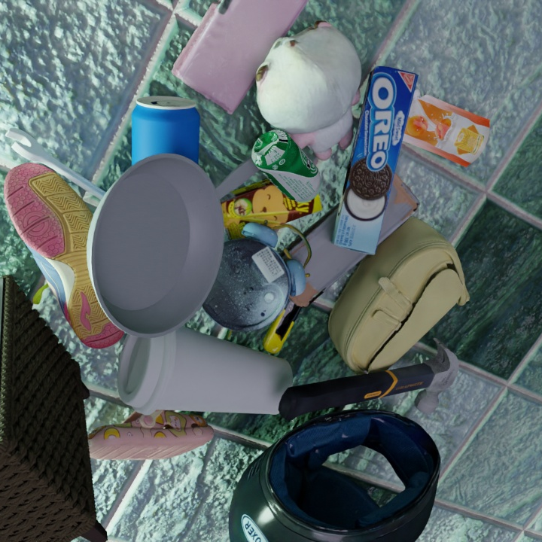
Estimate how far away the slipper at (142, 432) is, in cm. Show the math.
Edge pixels: (87, 440), (213, 431)
Real size across the line of sight ≈ 17.8 cm
Apparent size = √((213 − 87)² + (440 − 431)²) = 126 px
Focal length ≈ 690 px
Depth = focal length × real size / apparent size = 690 × 17.8 / 126 = 97.5 cm
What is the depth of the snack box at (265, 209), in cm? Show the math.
Edge pixels: (225, 228), (320, 197)
Real size across the line of sight ≈ 13.0 cm
Apparent size = √((320 − 225)² + (228 − 197)²) = 100 px
Depth = focal length × real size / apparent size = 690 × 13.0 / 100 = 89.7 cm
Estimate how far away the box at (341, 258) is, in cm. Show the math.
Edge pixels: (293, 300), (415, 195)
Real size across the line of sight ≈ 21.5 cm
Apparent size = √((415 − 293)² + (300 − 195)²) = 161 px
Depth = focal length × real size / apparent size = 690 × 21.5 / 161 = 92.1 cm
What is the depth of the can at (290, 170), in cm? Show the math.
Edge pixels: (258, 137), (316, 195)
Real size across the line of sight ≈ 9.9 cm
Apparent size = √((316 − 258)² + (195 − 137)²) = 82 px
Depth = focal length × real size / apparent size = 690 × 9.9 / 82 = 83.3 cm
